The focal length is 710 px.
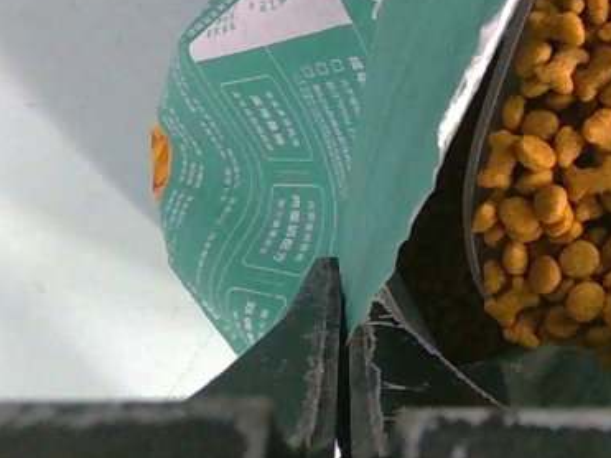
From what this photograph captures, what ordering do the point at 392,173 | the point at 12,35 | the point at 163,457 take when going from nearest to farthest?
the point at 163,457 → the point at 392,173 → the point at 12,35

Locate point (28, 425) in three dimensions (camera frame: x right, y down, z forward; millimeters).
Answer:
(-13, 9, 35)

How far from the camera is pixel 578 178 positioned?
112 mm

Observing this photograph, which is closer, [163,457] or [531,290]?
[163,457]

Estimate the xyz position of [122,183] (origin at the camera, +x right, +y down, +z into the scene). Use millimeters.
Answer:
(-116, -30, 464)

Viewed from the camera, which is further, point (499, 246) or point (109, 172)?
point (109, 172)

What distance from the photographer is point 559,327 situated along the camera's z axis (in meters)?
0.116

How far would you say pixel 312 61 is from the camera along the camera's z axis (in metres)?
0.166

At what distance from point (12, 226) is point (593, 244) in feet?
1.399

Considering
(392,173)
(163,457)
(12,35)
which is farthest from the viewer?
(12,35)

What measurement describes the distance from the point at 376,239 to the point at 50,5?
1.347 feet

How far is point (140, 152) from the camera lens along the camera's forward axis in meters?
0.461

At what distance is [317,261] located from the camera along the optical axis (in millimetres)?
142

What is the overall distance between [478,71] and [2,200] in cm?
42.8

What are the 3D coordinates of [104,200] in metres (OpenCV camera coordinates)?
(-0.128, -0.019, 0.465)

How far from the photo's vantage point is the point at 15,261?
1.547 feet

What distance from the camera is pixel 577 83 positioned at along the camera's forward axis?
0.111m

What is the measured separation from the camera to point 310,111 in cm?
16.9

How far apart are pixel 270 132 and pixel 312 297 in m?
0.072

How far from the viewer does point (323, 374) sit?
0.088m

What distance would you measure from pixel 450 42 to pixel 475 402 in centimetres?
5.6

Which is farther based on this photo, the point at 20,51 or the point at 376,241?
the point at 20,51
